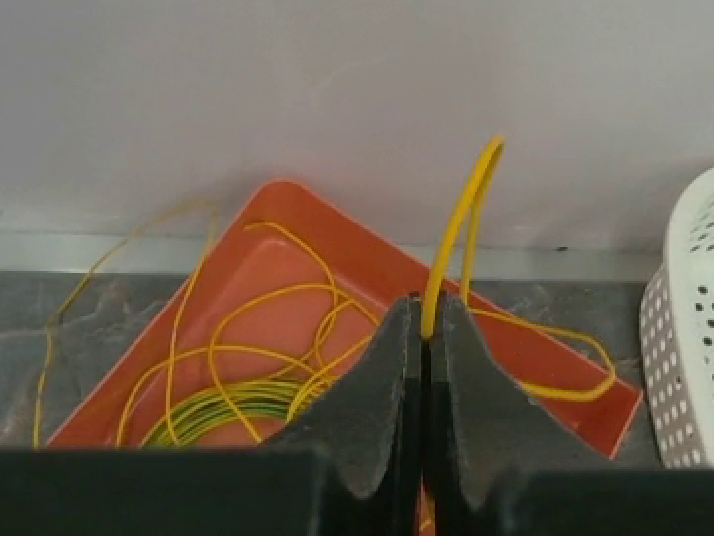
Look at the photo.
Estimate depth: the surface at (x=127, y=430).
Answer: 35.4 centimeters, roughly.
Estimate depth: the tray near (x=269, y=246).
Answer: 40.6 centimeters, roughly.
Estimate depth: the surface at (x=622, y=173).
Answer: 39.2 centimeters, roughly.
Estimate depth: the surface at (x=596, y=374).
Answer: 34.9 centimeters, roughly.
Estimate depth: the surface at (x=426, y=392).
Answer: 9.8 centimeters, roughly.
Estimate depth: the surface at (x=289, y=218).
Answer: 38.9 centimeters, roughly.
